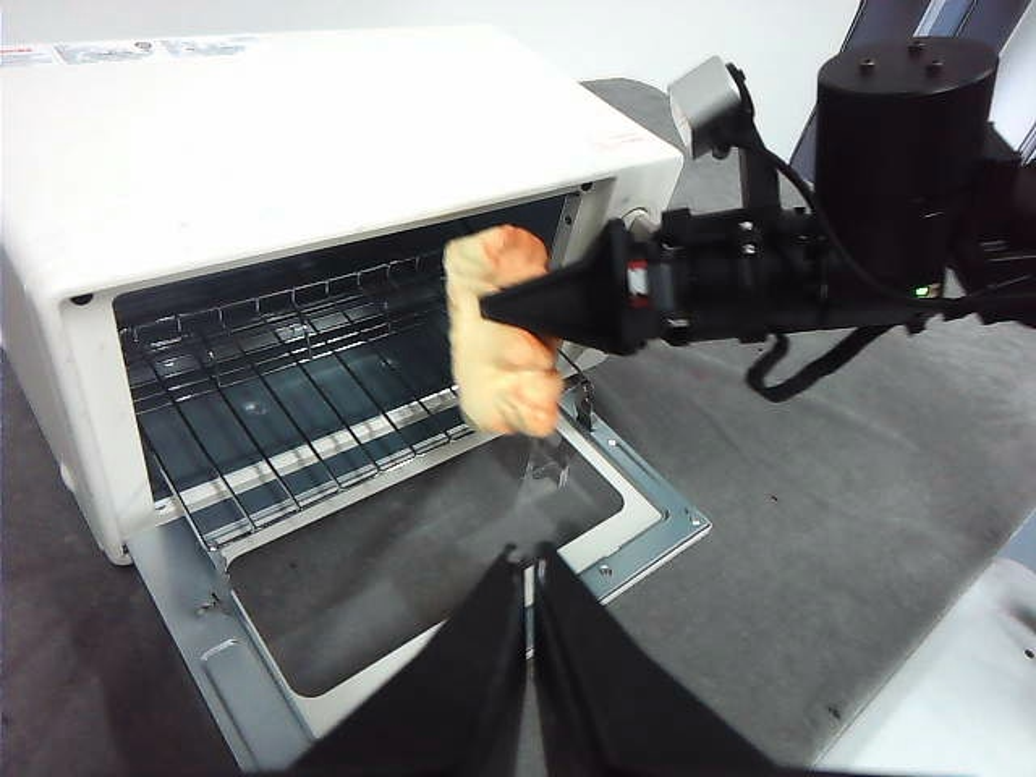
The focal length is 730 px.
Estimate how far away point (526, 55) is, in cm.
50.9
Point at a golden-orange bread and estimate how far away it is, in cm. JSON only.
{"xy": [509, 381], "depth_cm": 36.5}
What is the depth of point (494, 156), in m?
0.393
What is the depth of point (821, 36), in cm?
147.2
